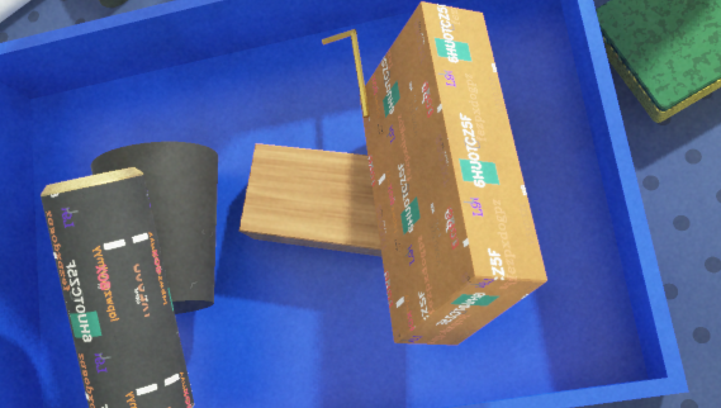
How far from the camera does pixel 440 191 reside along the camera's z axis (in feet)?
1.324

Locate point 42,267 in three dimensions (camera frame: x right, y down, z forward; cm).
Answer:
(-21.2, 4.3, 56.0)

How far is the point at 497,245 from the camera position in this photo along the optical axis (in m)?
0.381

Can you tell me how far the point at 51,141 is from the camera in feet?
1.899

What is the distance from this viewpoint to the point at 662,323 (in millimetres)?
412

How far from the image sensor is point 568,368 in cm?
48.4

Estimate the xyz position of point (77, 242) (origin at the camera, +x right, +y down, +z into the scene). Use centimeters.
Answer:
(-13.9, 1.9, 41.5)

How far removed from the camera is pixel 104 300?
417 mm

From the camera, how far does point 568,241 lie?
0.498 meters

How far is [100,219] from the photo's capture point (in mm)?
415

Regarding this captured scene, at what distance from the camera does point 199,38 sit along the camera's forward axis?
0.537 m

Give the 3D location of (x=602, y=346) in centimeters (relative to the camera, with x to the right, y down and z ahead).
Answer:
(13.4, 7.9, 48.3)
